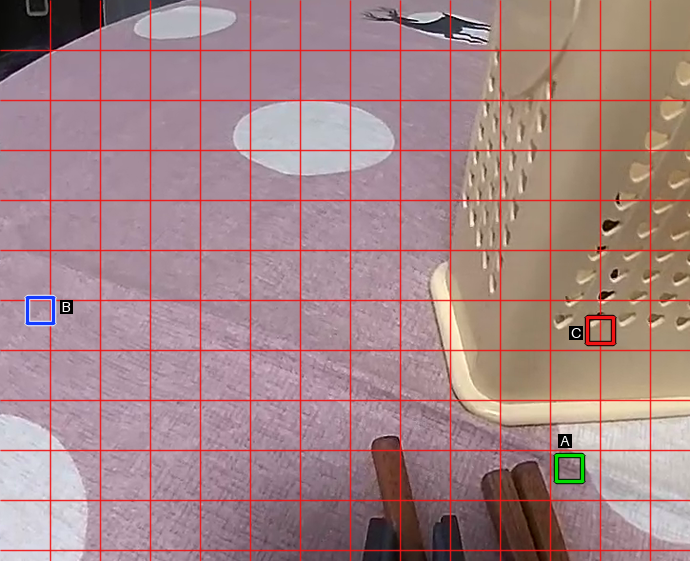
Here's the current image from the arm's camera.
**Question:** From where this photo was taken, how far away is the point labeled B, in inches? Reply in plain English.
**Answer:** Around 6.7 inches.

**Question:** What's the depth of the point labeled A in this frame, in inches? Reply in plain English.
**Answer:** It's about 5.4 inches away.

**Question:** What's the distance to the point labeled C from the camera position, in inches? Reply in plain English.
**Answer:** Approximately 5.1 inches.

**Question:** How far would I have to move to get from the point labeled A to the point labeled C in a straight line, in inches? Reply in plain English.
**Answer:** My estimate is 1.5 inches.

